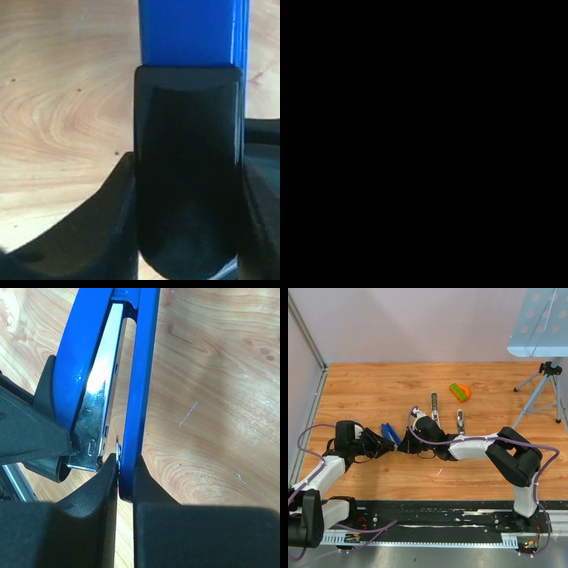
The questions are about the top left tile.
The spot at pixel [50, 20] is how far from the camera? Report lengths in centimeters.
18.0
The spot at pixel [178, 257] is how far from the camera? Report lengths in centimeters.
12.8
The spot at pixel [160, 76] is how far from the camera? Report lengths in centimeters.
11.3
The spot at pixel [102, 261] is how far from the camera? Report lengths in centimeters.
6.9
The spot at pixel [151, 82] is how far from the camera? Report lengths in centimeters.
11.3
